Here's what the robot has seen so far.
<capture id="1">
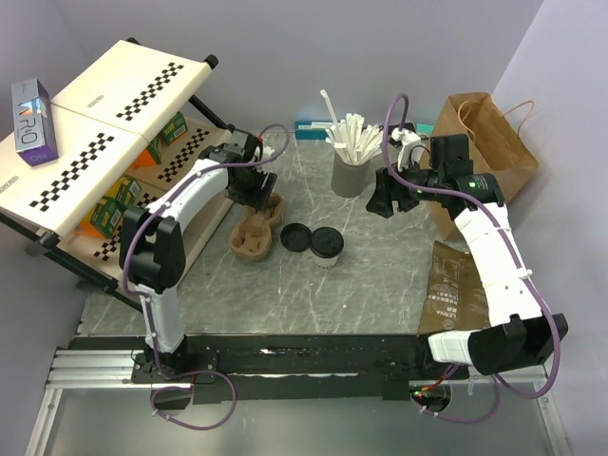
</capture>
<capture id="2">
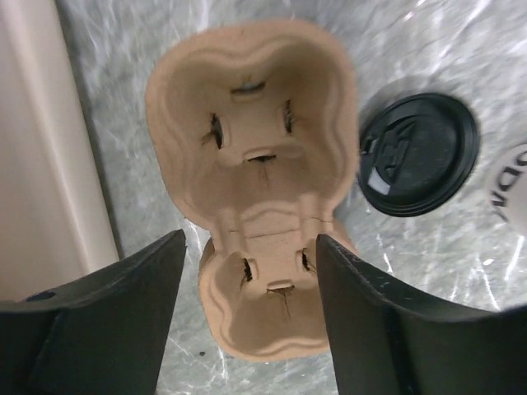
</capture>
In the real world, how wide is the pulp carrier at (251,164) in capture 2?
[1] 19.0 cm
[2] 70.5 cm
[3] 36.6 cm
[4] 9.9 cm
4
